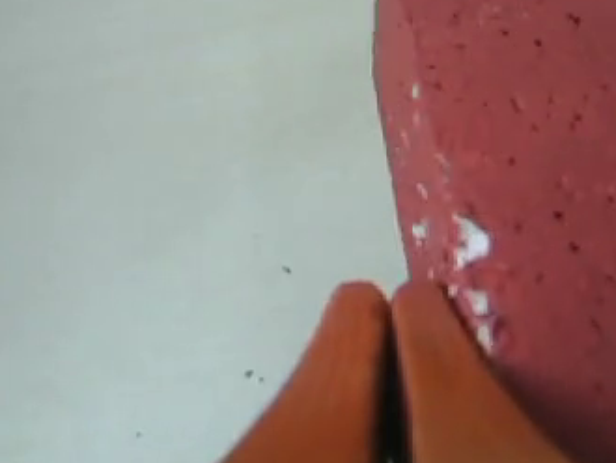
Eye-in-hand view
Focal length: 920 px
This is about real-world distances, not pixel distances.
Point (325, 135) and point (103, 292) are 7.4 cm apart.
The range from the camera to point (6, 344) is 26.4 cm.
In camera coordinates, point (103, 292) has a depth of 26.2 cm.
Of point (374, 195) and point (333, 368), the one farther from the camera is point (374, 195).
